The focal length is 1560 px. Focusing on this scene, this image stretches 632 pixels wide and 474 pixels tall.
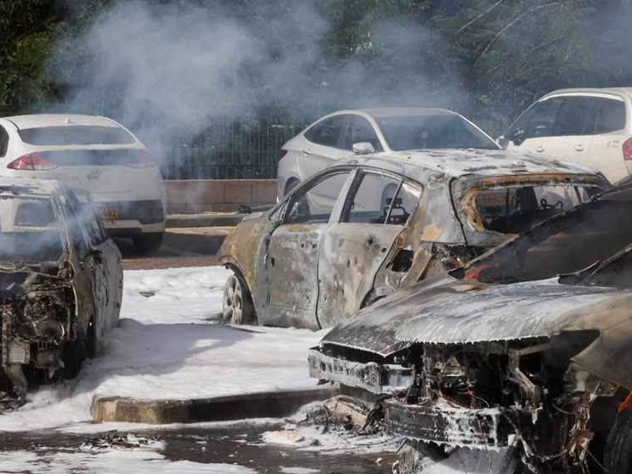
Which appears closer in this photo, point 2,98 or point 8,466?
point 8,466

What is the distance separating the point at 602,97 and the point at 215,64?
21.8 feet

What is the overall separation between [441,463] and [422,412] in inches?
19.0

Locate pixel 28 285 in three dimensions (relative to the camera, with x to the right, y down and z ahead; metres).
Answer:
(-1.68, 0.28, 9.27)

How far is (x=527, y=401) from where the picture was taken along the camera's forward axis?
6.05 meters

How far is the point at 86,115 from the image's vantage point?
59.8 feet

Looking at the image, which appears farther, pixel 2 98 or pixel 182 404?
pixel 2 98

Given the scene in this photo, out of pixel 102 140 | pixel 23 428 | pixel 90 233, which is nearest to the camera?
pixel 23 428

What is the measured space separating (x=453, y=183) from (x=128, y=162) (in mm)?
8216

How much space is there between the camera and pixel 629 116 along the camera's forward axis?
53.4 ft

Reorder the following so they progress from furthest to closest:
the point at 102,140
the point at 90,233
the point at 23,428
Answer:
the point at 102,140 > the point at 90,233 > the point at 23,428

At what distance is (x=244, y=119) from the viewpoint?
23696 mm

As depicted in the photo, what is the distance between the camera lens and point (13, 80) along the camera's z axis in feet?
78.5

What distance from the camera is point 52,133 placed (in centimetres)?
1698

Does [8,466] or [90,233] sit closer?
[8,466]

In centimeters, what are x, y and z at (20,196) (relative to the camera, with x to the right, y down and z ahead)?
(-186, -26, 999)

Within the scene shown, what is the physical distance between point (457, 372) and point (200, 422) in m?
2.79

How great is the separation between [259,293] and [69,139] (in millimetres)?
6419

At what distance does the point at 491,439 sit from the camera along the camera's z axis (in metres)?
6.07

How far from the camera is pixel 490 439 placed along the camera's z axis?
6076mm

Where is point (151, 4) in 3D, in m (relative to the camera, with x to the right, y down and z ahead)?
(-2.27, -3.22, 21.74)

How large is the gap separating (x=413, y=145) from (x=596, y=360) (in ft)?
35.7

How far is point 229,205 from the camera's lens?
23978 millimetres
